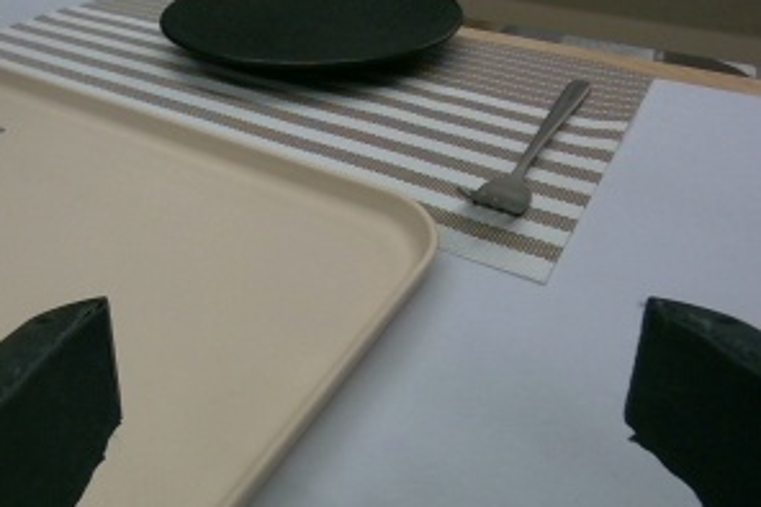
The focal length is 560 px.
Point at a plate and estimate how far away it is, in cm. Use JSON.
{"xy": [289, 21], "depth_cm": 41.1}
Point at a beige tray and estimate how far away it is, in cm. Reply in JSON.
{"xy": [255, 261], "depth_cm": 21.7}
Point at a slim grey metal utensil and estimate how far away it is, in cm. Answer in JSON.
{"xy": [505, 196], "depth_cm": 24.8}
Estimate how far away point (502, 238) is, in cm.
23.0
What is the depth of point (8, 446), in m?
0.063
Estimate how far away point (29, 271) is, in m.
0.214
